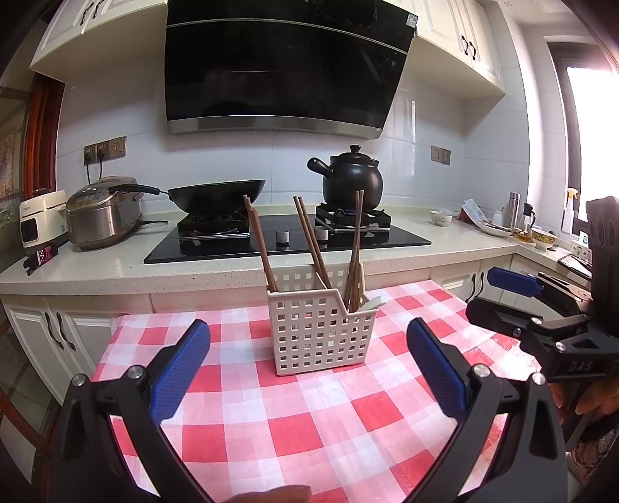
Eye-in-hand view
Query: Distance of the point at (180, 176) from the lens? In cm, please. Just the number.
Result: 86.3
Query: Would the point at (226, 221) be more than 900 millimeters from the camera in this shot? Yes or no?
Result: no
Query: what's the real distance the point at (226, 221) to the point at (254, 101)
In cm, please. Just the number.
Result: 47.6
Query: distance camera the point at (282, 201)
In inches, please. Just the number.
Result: 40.7
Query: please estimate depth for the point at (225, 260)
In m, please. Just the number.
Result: 0.496
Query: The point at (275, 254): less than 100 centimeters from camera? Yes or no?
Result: yes
